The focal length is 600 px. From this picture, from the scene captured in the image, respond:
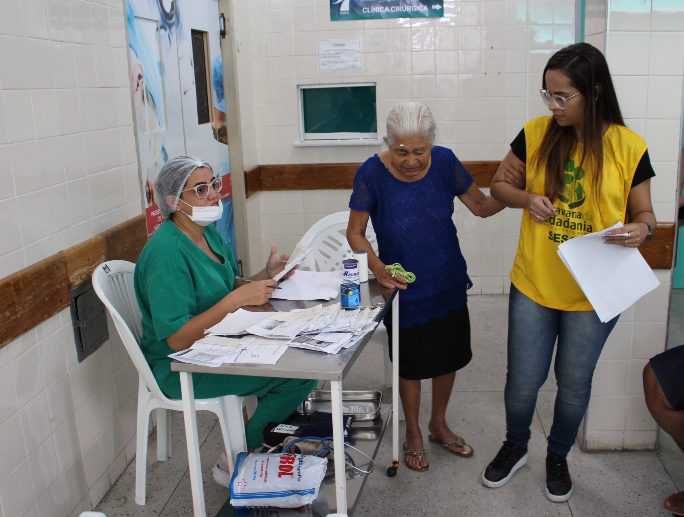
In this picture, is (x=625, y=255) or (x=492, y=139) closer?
(x=625, y=255)

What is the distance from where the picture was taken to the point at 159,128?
3.04 metres

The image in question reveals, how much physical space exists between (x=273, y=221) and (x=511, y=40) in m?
2.18

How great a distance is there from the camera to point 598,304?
1965mm

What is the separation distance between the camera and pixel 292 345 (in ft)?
5.66

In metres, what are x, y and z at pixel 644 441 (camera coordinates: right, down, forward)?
(1.29, 0.78, 2.57)

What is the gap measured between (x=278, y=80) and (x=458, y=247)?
254cm

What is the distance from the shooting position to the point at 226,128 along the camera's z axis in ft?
13.6

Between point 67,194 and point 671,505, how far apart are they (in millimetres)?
2414

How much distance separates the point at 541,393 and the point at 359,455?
137cm

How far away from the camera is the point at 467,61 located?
14.0 feet

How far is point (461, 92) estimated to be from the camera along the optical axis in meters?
4.32

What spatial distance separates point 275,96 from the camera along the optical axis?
4465mm

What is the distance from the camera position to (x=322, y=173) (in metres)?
4.54

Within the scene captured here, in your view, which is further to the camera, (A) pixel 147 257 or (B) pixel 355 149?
(B) pixel 355 149

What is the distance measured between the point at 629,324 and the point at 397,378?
3.20 ft

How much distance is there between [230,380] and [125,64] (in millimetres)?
1479

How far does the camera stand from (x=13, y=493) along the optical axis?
1846 millimetres

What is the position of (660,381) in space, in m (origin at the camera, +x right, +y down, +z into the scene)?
(1.13, 0.44, 2.14)

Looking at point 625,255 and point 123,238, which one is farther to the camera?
point 123,238

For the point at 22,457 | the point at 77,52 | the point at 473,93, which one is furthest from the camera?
the point at 473,93

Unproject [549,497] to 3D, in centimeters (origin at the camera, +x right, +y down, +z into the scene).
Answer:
(79, 91, 229)

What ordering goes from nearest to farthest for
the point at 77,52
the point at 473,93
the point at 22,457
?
the point at 22,457 < the point at 77,52 < the point at 473,93
